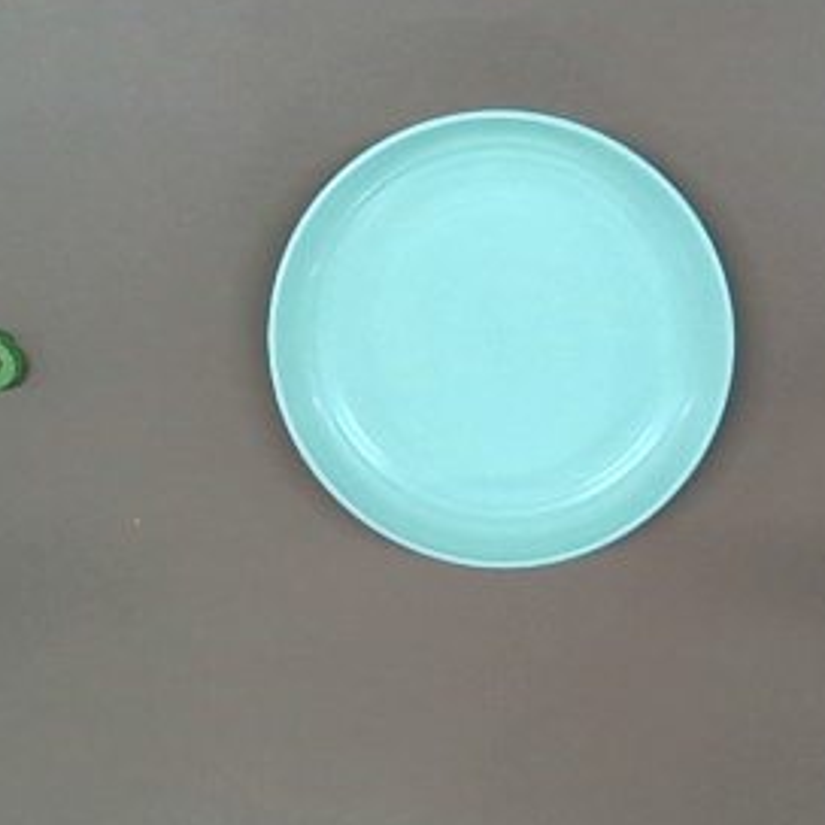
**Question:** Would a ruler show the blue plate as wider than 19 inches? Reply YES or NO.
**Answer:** NO

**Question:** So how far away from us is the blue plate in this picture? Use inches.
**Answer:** approximately 20.4 inches

